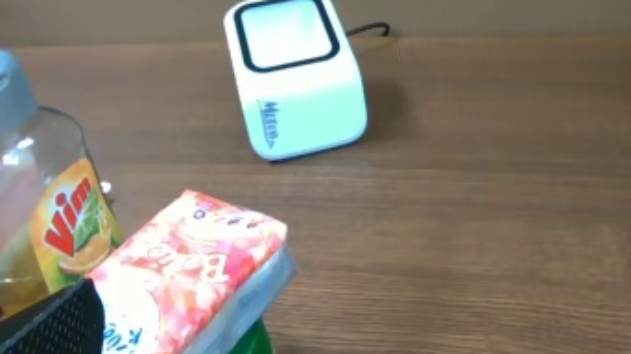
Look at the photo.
Which border of the image, right or left, is nearer to the bottle at (24, 200)?
a) left
b) right
a) left
Spin the picture half a turn in its own plane. Which side of the bottle at (24, 200) is the scanner at (296, 78) on then, left or right?
a) left
b) right
a) left
Fill the blank with left or right so the sentence is incorrect for the camera view: 'The gripper is not to the ___ of the tissue pack at (185, 283).'
a) right
b) left
a) right
Would a depth camera at this viewpoint give the tissue pack at (185, 283) a lesser depth reading than the scanner at (296, 78)?
a) no
b) yes
b) yes
